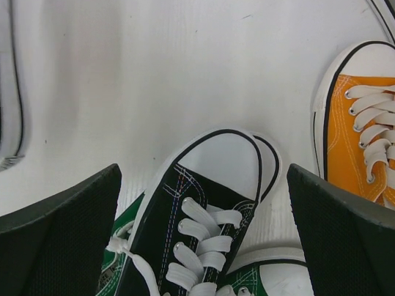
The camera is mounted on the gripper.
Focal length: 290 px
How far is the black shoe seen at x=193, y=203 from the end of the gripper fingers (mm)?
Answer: Measured at the fingertips, my distance to the black shoe seen at x=193, y=203 is 70 millimeters.
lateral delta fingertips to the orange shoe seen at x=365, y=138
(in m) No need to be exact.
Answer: To line the gripper up with the orange shoe seen at x=365, y=138, it needs to move 0.14 meters to the right.
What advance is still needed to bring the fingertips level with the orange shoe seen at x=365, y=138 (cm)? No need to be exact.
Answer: Looking down the gripper's axis, the fingertips are behind the orange shoe seen at x=365, y=138 by 8 centimeters.
